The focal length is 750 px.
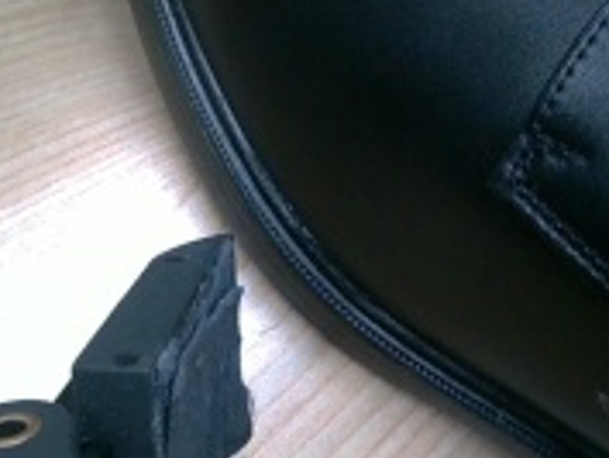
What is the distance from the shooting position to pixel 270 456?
14.4cm

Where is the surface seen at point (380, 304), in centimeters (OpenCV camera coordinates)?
(1.5, 1.5, 14.5)

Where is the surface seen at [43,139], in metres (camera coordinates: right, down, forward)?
(-0.054, -0.018, 0.161)

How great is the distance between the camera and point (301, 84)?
0.140 m

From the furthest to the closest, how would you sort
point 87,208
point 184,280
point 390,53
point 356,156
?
point 87,208
point 356,156
point 390,53
point 184,280

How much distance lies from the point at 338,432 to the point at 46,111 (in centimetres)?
9.1

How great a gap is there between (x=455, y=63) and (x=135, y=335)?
0.060m

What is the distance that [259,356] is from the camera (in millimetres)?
152

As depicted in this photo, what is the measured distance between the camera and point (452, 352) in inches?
5.52

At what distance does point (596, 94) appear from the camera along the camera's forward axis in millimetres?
98

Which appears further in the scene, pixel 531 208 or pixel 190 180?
pixel 190 180

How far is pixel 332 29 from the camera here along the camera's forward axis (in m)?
0.126

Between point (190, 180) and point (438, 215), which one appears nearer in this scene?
point (438, 215)

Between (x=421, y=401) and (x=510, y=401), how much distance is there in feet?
0.089

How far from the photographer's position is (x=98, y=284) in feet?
0.494

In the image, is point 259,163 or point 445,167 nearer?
point 445,167

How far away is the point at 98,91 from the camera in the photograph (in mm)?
168

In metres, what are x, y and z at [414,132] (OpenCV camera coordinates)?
(0.018, -0.016, 0.123)

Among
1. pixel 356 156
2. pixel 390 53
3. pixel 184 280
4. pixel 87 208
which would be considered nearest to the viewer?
pixel 184 280

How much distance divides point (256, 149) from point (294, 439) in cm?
5.8

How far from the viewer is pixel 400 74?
11.3 centimetres

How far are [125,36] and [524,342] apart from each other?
114mm

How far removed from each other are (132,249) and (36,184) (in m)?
0.023
